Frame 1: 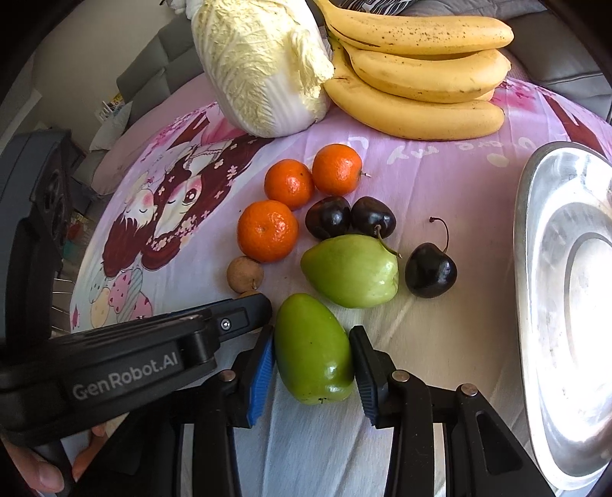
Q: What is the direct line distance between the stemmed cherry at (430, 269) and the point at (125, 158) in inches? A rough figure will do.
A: 47
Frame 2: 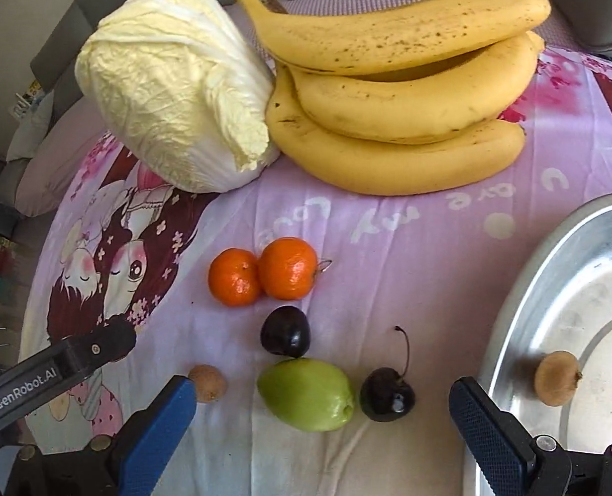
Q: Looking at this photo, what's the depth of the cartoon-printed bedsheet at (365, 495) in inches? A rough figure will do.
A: 5
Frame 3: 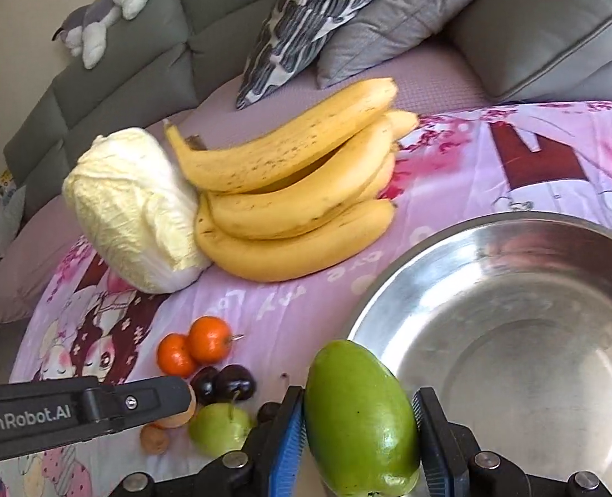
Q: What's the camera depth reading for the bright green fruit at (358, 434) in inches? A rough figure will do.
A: 3
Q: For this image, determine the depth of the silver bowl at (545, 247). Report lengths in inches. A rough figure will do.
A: 7
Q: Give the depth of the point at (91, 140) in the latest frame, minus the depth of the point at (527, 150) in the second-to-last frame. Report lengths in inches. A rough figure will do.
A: 41
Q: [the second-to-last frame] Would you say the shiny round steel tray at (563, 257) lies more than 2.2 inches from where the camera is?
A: Yes.
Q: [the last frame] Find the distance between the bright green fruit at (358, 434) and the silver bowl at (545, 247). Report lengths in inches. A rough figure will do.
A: 7
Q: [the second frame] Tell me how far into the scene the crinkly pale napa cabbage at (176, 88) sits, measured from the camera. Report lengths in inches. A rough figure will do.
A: 5
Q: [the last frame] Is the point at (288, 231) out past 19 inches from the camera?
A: No.
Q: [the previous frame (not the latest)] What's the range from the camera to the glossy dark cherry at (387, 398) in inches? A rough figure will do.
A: 5
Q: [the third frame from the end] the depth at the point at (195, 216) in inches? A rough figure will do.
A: 9
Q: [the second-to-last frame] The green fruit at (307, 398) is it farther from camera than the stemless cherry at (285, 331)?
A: No.
